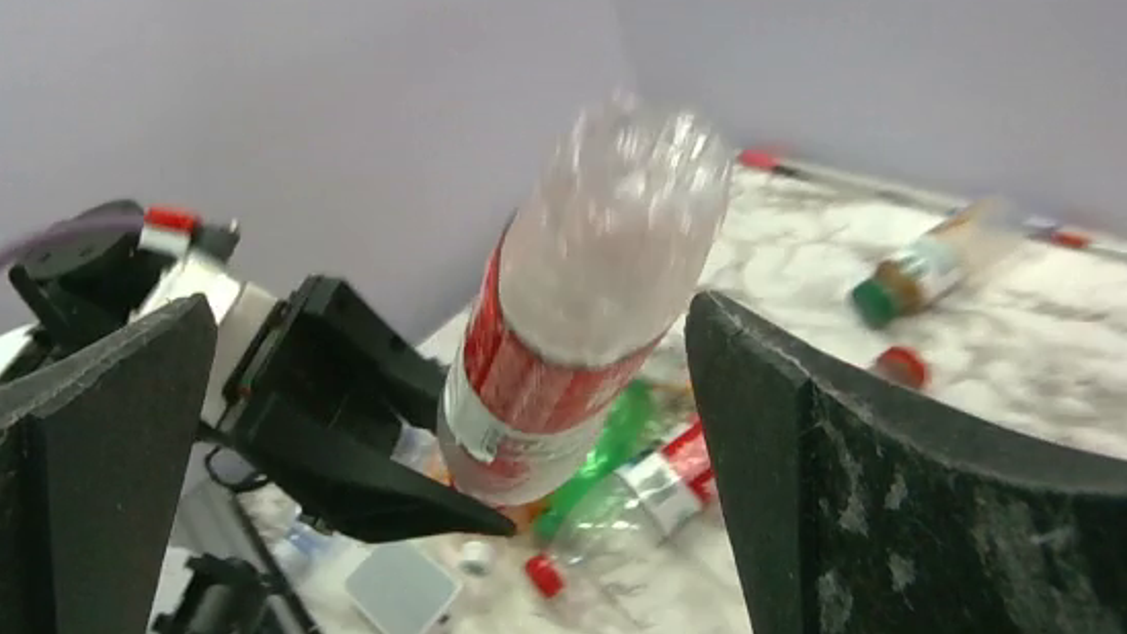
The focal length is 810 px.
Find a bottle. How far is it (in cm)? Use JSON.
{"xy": [980, 234], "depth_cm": 71.9}
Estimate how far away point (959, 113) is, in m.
0.771
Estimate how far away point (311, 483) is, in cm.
32.5
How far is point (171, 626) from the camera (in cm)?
57.1
